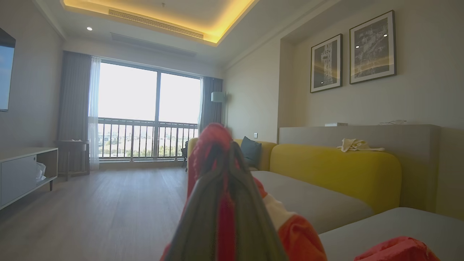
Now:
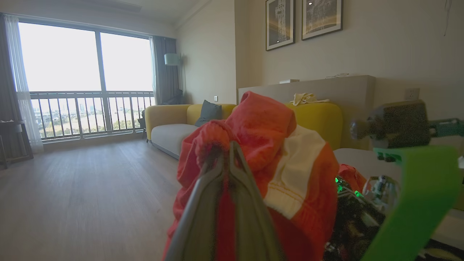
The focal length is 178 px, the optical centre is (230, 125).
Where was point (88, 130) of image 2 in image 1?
[138, 154]
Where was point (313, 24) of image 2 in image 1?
[362, 68]
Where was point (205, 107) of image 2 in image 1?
[245, 143]
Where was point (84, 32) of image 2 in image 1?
[148, 72]
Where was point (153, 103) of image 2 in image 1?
[196, 135]
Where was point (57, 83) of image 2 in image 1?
[121, 112]
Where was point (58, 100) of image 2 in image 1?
[118, 126]
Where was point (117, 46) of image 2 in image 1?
[174, 84]
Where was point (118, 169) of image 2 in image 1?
[158, 196]
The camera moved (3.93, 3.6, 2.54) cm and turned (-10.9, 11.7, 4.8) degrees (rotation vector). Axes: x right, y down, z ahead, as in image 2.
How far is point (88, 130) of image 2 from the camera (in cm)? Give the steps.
In image 1: (138, 154)
Lens distortion: small
Corrected for the turn = (138, 154) rotated by (10.9, -11.7, -4.8) degrees = (90, 132)
Shift in x = 90 − 88 = 2 px, too small to triangulate
Depth ≈ 279.7 cm
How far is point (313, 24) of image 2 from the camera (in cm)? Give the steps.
In image 1: (362, 68)
Lens distortion: small
Corrected for the turn = (362, 68) rotated by (10.9, -11.7, -4.8) degrees = (314, 28)
Shift in y = 28 − 24 = 4 px, too small to triangulate
Depth ≈ 171.4 cm
